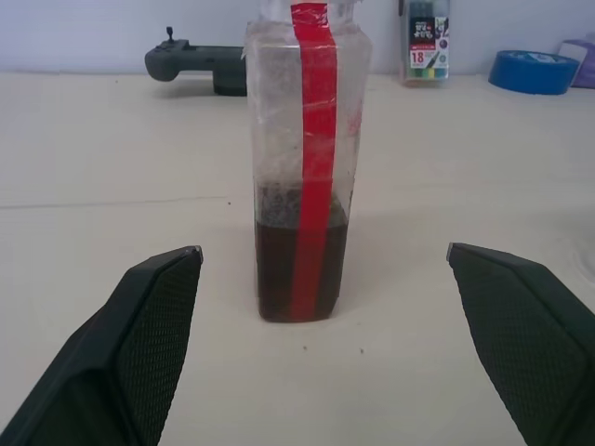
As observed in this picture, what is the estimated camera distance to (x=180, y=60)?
18.41 inches

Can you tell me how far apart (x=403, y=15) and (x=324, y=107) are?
1.763ft

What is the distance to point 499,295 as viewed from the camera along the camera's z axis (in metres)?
0.079

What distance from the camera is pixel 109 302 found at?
68 millimetres

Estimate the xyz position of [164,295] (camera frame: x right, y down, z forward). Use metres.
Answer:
(-0.028, 0.015, 0.076)

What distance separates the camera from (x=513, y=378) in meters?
0.075

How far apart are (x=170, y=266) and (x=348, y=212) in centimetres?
10.1

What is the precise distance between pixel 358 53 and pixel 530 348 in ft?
0.354

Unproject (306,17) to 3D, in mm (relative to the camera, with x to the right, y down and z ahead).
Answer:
(3, -74, 132)

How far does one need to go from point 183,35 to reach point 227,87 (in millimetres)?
146

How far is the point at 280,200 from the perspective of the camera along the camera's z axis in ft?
0.516

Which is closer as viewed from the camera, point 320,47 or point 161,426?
point 161,426

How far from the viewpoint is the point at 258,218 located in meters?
0.166

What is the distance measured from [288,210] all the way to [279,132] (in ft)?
0.111

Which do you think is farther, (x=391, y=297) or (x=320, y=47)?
(x=391, y=297)

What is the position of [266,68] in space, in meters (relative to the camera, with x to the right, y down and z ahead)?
(-0.012, -0.056, 0.131)

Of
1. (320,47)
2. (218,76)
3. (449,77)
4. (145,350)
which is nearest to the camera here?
(145,350)

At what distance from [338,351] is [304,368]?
1.9 centimetres

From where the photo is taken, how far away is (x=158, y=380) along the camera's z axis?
0.072m

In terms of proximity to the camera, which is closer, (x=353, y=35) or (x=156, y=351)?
(x=156, y=351)

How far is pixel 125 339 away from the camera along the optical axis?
61 millimetres

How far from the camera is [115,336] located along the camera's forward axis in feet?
0.199

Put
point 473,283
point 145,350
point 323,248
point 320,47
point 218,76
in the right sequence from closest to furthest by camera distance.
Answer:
point 145,350, point 473,283, point 320,47, point 323,248, point 218,76
